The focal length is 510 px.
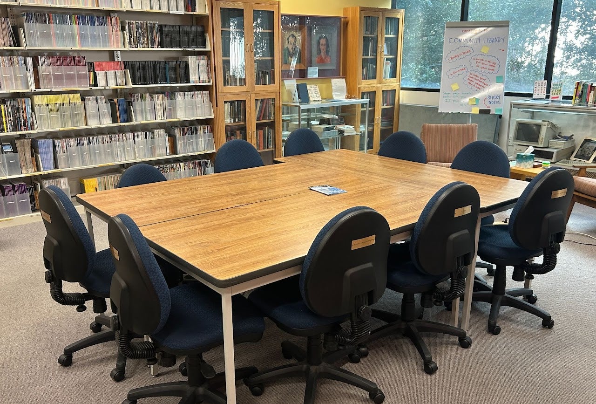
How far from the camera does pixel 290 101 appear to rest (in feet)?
21.3

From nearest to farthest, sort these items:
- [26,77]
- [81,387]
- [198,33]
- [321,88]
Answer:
[81,387], [26,77], [198,33], [321,88]

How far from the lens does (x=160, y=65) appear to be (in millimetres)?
5262

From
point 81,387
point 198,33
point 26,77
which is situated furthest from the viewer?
point 198,33

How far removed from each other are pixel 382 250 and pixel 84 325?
1.90 m

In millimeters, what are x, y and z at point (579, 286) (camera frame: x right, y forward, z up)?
(1948, 3535, -587)

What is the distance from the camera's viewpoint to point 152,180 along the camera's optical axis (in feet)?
10.9

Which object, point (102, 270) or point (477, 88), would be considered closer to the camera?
point (102, 270)

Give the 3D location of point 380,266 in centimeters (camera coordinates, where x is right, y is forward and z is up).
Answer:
(34, 211, -27)

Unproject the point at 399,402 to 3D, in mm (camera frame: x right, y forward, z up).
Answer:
(459, 2316, -910)

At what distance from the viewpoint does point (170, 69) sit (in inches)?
210

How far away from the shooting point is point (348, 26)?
688 cm

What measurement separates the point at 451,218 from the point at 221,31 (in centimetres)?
395

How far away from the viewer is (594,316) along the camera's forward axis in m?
3.14

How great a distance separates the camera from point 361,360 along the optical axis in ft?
8.70

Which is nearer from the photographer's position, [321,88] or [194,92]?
[194,92]

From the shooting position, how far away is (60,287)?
7.76 ft

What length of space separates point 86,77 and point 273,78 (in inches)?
83.2

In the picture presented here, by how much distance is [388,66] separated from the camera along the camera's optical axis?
7348 mm

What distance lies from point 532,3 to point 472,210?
4.99 m

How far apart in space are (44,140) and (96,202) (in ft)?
7.61

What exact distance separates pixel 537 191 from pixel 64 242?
2300mm

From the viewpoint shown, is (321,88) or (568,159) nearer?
(568,159)
